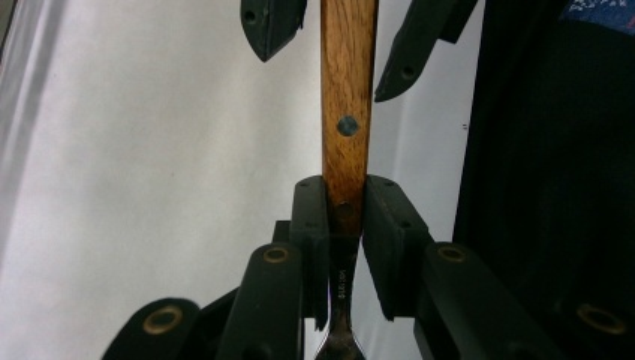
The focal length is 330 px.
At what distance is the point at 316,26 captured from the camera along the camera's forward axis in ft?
0.553

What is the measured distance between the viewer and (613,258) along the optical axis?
0.537 ft

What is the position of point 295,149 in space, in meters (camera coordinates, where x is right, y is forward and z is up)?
(-0.011, 0.163, 0.016)

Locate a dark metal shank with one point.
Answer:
[342,282]

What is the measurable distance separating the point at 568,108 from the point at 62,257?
297 millimetres

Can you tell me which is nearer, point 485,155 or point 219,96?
point 219,96

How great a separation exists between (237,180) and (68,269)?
94mm

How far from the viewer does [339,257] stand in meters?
0.093

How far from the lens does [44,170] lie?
16.3cm

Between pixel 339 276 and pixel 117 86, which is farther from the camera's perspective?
pixel 117 86

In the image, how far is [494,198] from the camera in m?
0.206

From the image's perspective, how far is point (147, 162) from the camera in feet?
0.536

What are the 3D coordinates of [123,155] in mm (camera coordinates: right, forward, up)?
(-98, 164, 13)

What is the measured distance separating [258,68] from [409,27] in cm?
11.3

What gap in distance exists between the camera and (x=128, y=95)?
0.545 ft

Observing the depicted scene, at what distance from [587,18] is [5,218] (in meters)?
0.351

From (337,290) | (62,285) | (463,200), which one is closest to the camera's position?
(337,290)

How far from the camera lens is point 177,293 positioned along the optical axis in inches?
6.21
